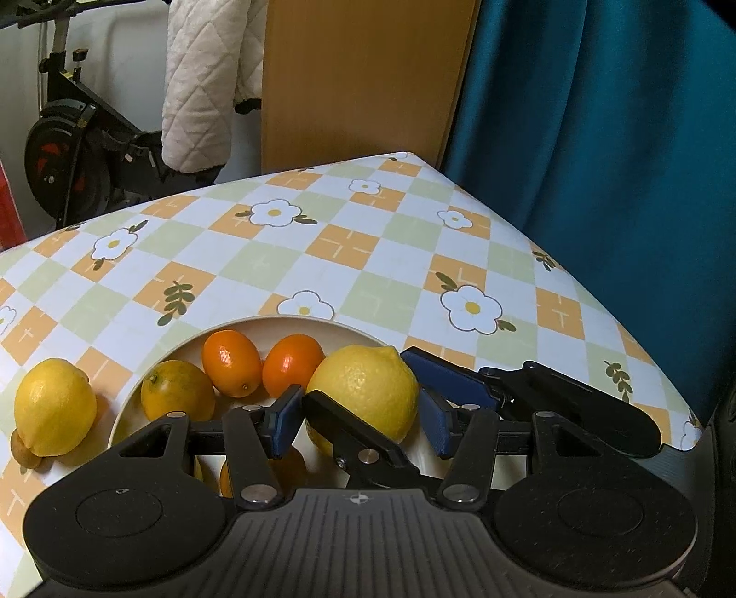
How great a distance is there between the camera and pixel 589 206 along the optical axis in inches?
14.29

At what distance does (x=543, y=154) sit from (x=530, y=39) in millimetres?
185

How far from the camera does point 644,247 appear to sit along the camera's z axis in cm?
29.6

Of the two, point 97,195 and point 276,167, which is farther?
point 97,195

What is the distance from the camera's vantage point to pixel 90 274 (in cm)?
25.4

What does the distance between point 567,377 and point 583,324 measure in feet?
0.593

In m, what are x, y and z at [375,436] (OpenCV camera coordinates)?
(0.005, 0.041, 0.110)

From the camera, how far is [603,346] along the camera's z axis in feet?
0.898

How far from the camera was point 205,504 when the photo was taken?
5.4cm

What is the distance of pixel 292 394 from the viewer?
0.436 ft

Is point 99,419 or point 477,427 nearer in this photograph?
point 477,427

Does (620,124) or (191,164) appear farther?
(191,164)

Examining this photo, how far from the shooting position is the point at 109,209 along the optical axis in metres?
0.944

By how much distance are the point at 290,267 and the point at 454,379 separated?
0.177m

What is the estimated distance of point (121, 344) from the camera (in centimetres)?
21.3

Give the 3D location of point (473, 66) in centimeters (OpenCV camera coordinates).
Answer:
(17.3, -37.6, 40.9)

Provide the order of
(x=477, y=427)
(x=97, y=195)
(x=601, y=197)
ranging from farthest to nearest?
1. (x=97, y=195)
2. (x=601, y=197)
3. (x=477, y=427)

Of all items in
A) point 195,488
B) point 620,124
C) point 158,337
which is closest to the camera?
point 195,488

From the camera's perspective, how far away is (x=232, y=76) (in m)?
0.535

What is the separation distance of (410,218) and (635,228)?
0.918 ft

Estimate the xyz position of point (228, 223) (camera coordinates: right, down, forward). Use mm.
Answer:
(-134, -90, 327)

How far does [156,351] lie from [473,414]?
21.6 centimetres

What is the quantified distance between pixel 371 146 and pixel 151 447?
557mm
